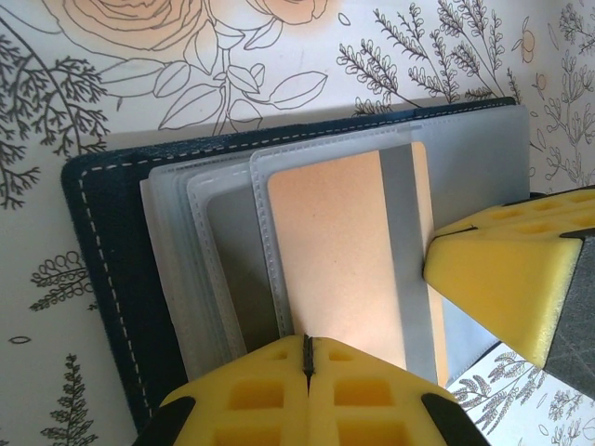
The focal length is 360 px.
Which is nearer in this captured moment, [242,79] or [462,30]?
[242,79]

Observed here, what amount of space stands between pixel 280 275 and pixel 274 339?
0.016 metres

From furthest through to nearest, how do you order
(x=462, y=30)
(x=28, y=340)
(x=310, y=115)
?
(x=462, y=30)
(x=310, y=115)
(x=28, y=340)

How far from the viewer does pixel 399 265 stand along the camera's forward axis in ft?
0.365

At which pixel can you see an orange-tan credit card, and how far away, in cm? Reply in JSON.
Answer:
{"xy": [344, 252], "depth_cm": 9.9}

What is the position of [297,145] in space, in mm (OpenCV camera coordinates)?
(-1, -19, 90)

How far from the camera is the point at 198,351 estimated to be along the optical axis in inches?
3.24

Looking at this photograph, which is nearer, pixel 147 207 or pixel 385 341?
pixel 147 207

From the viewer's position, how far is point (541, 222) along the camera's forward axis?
0.335 ft

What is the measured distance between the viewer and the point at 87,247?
75 millimetres

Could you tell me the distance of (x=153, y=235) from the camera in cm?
7.7

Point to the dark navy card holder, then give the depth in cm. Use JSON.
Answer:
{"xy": [103, 252], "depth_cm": 7.5}

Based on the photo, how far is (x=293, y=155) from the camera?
0.089m

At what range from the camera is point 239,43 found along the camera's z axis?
0.091m

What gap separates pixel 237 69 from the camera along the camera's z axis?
3.61 inches

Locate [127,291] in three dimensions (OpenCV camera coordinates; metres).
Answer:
(-0.037, 0.015, 0.078)

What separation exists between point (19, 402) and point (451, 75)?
0.158 meters

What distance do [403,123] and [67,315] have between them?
102mm

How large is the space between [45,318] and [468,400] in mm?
161
